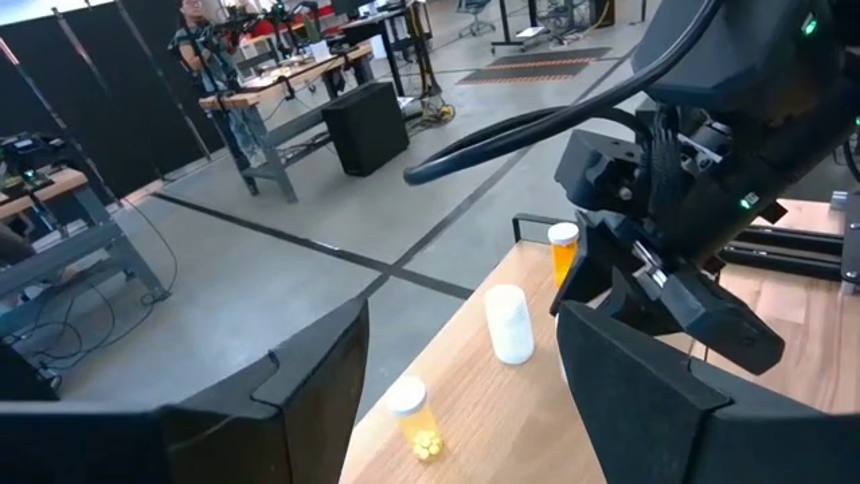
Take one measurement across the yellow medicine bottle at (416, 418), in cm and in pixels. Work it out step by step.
Physical size: about 2.4 cm
Endpoints: (399, 427), (430, 412)
Size in the image = sqrt((430 - 399)^2 + (427 - 412)^2) = 34 px
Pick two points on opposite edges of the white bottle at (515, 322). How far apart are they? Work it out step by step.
Physical size: about 3.2 cm
Endpoints: (490, 328), (529, 320)
Size in the image = sqrt((529 - 490)^2 + (328 - 320)^2) = 40 px
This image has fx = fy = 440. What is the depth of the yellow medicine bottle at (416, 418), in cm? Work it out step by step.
Distance from the camera = focal length * physical size / size in the image = 440 * 2.4 / 34 = 31.1 cm
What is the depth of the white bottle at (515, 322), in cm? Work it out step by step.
Distance from the camera = focal length * physical size / size in the image = 440 * 3.2 / 40 = 35.2 cm
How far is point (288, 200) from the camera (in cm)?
341.9
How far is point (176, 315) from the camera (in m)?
2.44
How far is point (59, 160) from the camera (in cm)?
248.3
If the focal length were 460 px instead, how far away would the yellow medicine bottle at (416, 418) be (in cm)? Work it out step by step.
Distance from the camera = focal length * physical size / size in the image = 460 * 2.4 / 34 = 32.5 cm
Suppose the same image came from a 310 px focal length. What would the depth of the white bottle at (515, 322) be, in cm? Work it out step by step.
Distance from the camera = focal length * physical size / size in the image = 310 * 3.2 / 40 = 24.8 cm
